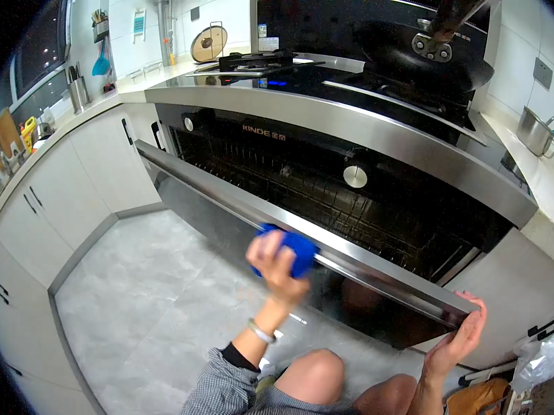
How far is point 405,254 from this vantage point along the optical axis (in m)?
0.49

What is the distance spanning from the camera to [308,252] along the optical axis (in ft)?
0.97

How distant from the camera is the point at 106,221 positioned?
3.785 ft

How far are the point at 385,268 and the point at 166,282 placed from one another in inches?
37.12

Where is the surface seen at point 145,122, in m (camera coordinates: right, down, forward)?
(-0.587, -0.379, 0.761)

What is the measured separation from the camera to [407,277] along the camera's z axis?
221mm

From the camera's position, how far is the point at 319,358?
38.5 cm

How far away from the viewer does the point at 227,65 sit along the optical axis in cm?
48.5

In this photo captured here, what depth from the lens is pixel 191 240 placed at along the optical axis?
1050 mm

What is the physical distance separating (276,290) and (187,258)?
0.81 metres

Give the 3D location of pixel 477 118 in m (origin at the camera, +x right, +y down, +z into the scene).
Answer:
(0.580, -0.281, 0.377)

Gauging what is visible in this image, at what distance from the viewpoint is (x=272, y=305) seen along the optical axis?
340 mm

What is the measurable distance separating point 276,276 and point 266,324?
0.365 feet

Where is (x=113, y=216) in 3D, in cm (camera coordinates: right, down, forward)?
(-114.1, 4.6, 115.3)

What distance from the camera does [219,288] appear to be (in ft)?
2.96

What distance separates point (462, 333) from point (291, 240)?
28.1 centimetres
